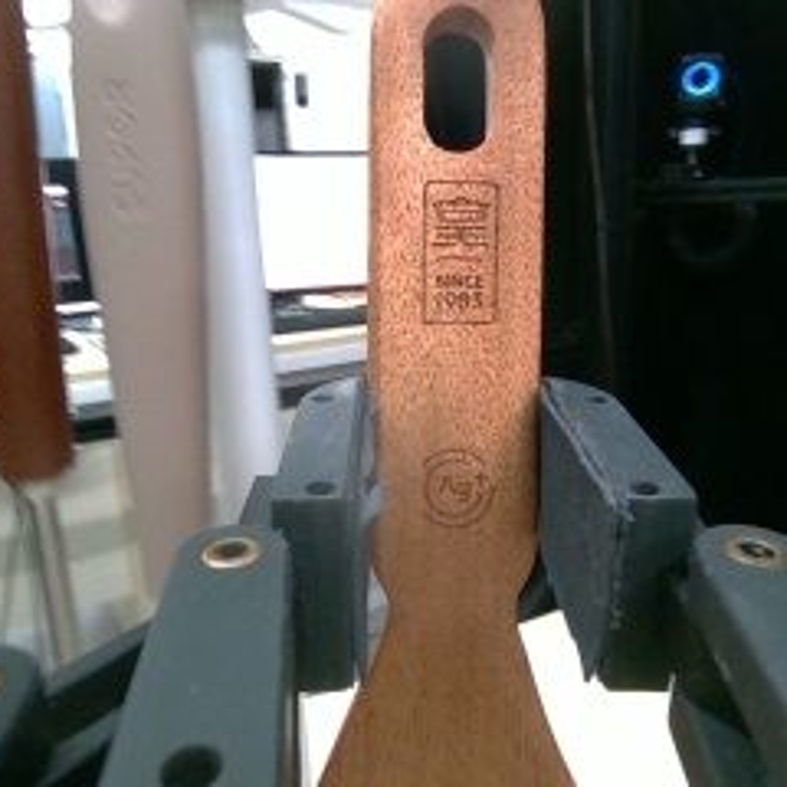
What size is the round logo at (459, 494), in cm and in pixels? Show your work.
Physical span ≈ 1.0 cm
Endpoints: (459, 450), (459, 526)
Apparent span = 526 - 450 = 76 px
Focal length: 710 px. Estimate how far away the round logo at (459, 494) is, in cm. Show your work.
Depth = focal length × physical span / apparent span = 710 × 1.0 / 76 = 9.3 cm
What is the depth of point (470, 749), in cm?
9.4
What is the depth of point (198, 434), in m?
0.151
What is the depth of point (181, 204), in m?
0.136
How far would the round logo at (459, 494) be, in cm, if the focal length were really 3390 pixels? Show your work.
Depth = focal length × physical span / apparent span = 3390 × 1.0 / 76 = 44.6 cm
